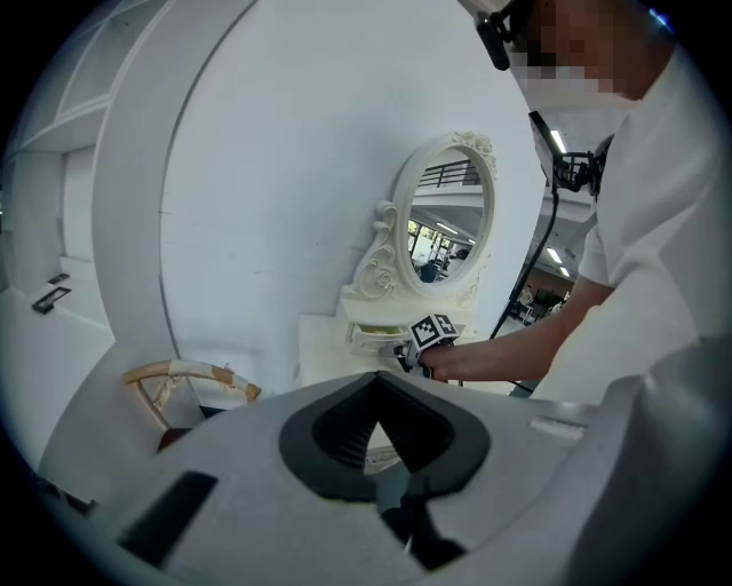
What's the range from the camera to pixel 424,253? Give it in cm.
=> That's 69.8 centimeters.
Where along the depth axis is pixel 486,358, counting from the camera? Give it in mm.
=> 266 millimeters from the camera.
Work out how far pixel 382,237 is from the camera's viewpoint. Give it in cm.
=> 54.1 centimeters, roughly.
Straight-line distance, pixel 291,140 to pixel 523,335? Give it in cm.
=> That's roughly 72.6 centimeters.
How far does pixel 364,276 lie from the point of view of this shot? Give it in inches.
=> 22.4 inches, roughly.
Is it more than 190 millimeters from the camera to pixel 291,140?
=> yes
